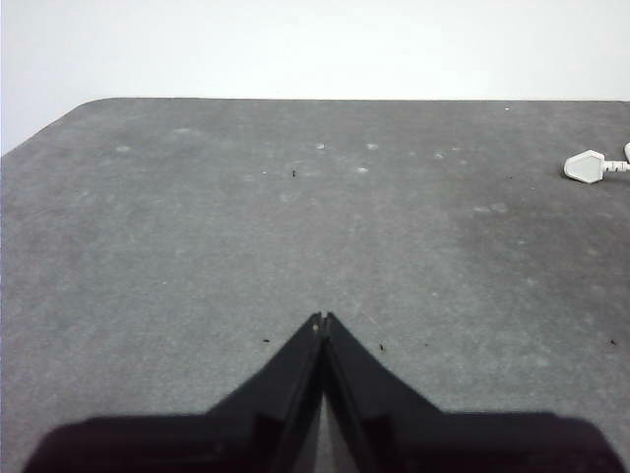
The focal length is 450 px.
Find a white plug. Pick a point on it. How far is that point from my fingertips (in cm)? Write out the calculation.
Where the fingertips would meet: at (322, 327), depth ≈ 13.3 cm
White plug: at (589, 166), depth ≈ 46.2 cm
Forward = object depth - fingertip depth = 46.2 - 13.3 = 32.9 cm
Right of the fingertips ≈ 27.4 cm
Down from the fingertips ≈ -10.0 cm
Total distance = √(forward² + right² + down²) = √(32.9² + 27.4² + (-10.0)²) = 44.0 cm
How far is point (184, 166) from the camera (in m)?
0.491
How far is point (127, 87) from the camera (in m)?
0.696
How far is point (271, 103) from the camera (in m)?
0.684
